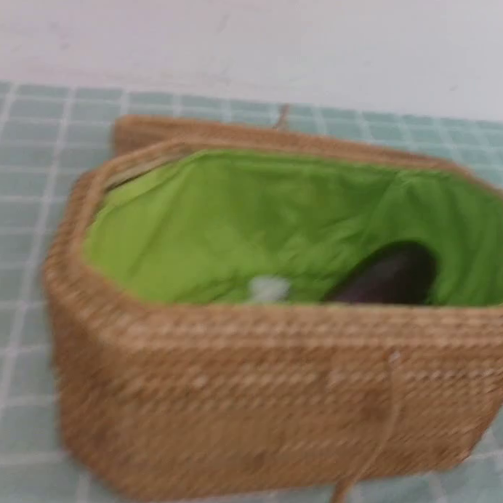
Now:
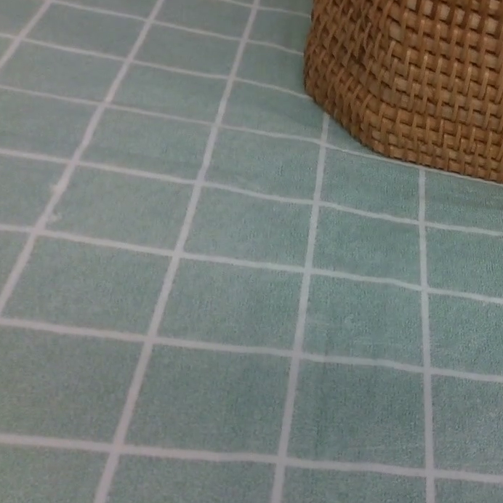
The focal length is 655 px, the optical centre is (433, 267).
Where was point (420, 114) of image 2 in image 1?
[166, 471]
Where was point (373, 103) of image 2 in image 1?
[120, 474]
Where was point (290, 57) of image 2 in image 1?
[46, 408]
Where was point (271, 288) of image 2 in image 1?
out of view
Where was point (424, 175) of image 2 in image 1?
out of view
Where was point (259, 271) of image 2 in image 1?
out of view
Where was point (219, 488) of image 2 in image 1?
out of view
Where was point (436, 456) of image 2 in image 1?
out of view
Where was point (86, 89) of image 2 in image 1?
out of view
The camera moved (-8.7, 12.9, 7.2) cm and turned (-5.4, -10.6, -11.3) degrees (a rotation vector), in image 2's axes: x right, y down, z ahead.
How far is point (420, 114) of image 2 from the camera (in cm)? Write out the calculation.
Match in image 1: (166, 471)
Lens distortion: small
Corrected for the turn = (166, 471) rotated by (5.4, 10.6, 11.3) degrees = (276, 355)
Parallax in y = 355 - 114 = 241 px
Pixels from centre = 355 - 267 = 88 px
Depth = (focal length · move down - pixels from centre · move ahead) / parallax = (655 · 12.9 - 88 · 7.2) / 241 = (8449.5 - 633.6) / 241 = 7815.9 / 241 = 32.4 cm
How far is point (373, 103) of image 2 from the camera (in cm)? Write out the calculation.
Match in image 1: (120, 474)
Lens distortion: small
Corrected for the turn = (120, 474) rotated by (5.4, 10.6, 11.3) degrees = (237, 349)
Parallax in y = 349 - 103 = 246 px
Pixels from centre = 349 - 267 = 82 px
Depth = (focal length · move down - pixels from centre · move ahead) / parallax = (655 · 12.9 - 82 · 7.2) / 246 = (8449.5 - 590.4) / 246 = 7859.1 / 246 = 31.9 cm
